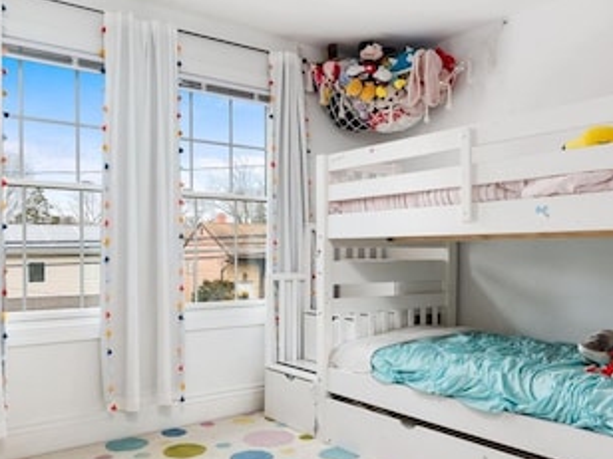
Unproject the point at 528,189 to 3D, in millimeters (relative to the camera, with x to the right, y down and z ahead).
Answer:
(828, -140, 2351)

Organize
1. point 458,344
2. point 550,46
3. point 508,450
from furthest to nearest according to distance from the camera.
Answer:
point 550,46 > point 458,344 > point 508,450

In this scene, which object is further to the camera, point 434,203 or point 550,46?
point 550,46

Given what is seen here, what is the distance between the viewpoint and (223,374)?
145 inches

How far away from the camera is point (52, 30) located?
10.5 ft

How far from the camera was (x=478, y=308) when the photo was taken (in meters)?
3.67

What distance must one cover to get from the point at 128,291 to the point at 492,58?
244cm

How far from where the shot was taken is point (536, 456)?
223 centimetres

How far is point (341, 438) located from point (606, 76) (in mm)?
2227

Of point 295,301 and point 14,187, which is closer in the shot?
point 14,187

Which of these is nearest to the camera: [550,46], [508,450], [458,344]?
[508,450]

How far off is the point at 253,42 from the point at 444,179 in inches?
68.7

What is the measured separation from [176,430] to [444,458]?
63.0 inches

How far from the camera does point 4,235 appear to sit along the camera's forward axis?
2.96 meters

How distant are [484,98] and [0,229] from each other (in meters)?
2.71

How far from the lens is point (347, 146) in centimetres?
429

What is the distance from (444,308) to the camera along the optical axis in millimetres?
3743

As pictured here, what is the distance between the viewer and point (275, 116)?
12.7ft

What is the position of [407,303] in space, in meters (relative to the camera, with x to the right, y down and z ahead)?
(0.58, 0.43, 3.55)

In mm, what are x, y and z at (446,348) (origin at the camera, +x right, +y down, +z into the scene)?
(637, 547, 2773)

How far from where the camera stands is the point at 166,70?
3.44 metres

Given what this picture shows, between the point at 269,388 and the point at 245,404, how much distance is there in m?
0.22

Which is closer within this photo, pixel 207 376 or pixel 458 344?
pixel 458 344
